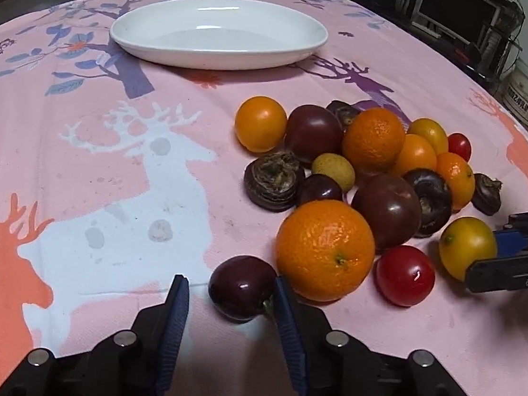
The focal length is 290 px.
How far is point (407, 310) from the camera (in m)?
0.12
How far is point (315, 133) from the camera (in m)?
0.17
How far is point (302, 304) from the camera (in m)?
0.09
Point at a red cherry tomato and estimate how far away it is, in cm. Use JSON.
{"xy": [404, 273], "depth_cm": 11.6}
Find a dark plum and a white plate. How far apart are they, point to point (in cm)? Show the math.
Dark plum: pixel (240, 286), depth ≈ 10.9 cm
White plate: pixel (190, 33), depth ≈ 31.3 cm
Offset in the image plane ≈ 25.6 cm
Depth offset = 31.3 − 10.9 = 20.4 cm
Straight-line distance = √(offset in the image plane² + depth offset²) = √(25.6² + 20.4²) = 32.7 cm
